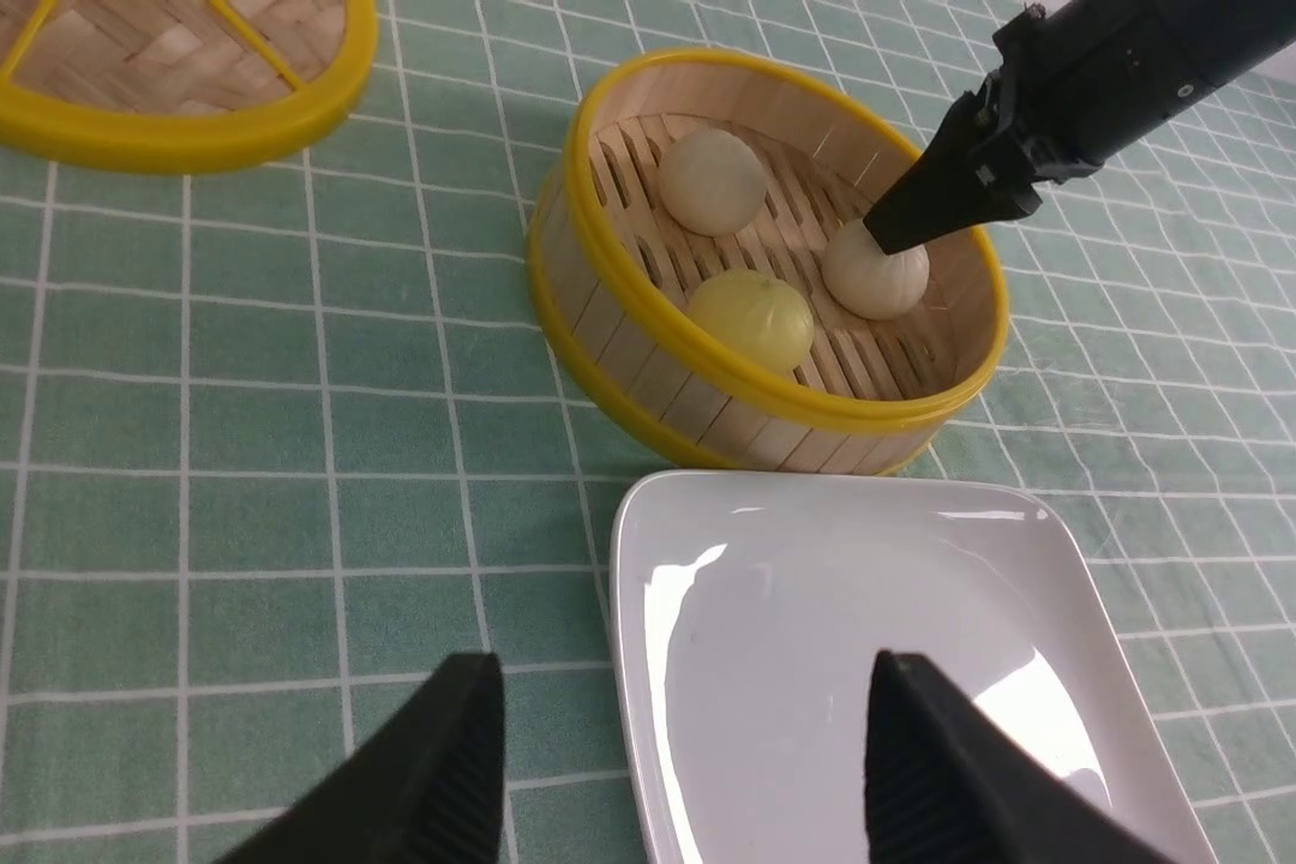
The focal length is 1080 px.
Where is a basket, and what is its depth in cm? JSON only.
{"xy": [840, 418], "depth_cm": 43.5}
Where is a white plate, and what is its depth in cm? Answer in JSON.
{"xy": [787, 571], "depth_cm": 45.0}
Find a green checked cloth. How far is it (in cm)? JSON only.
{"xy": [253, 472], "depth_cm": 38.8}
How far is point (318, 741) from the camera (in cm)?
34.4
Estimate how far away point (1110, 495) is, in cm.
57.2
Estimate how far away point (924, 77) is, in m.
0.75
